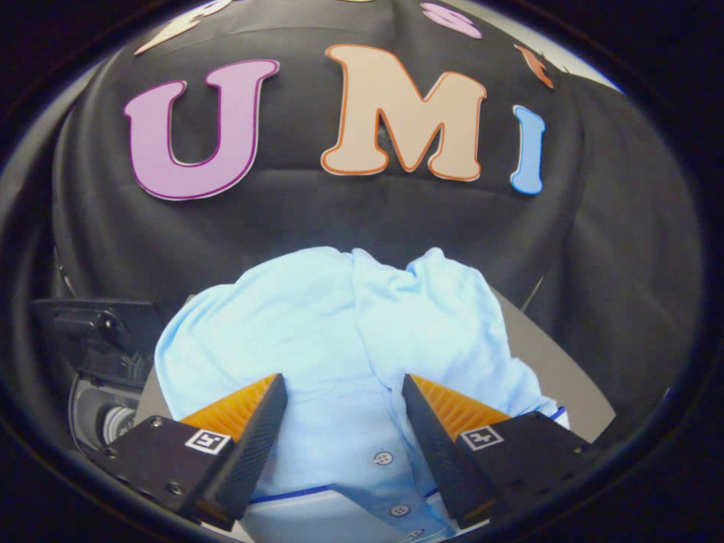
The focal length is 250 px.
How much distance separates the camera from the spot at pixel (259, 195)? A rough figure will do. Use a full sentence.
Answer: The spot at pixel (259, 195) is at a depth of 39 cm.
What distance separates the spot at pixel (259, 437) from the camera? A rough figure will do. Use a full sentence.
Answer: The spot at pixel (259, 437) appears at a camera distance of 8 cm.
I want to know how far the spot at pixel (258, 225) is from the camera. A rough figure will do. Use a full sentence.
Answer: The distance from the camera to the spot at pixel (258, 225) is 42 cm.
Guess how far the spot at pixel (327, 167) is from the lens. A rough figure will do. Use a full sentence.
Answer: Seen from the camera, the spot at pixel (327, 167) lies at a depth of 38 cm.
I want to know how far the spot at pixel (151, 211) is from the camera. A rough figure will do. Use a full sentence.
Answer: From the lens, the spot at pixel (151, 211) is about 35 cm away.
